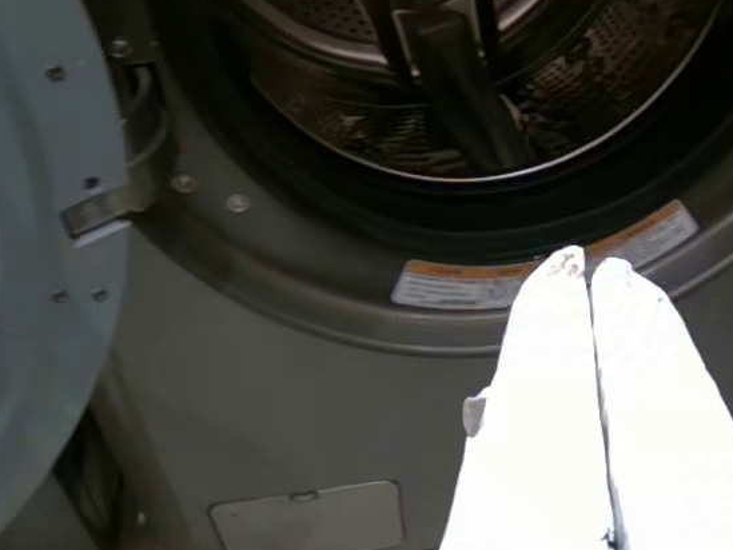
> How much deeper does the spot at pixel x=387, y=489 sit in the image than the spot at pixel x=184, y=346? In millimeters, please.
Approx. 130 mm.
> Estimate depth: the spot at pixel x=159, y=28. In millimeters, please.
Approx. 528 mm.
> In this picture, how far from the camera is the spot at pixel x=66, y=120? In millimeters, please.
Approx. 458 mm.
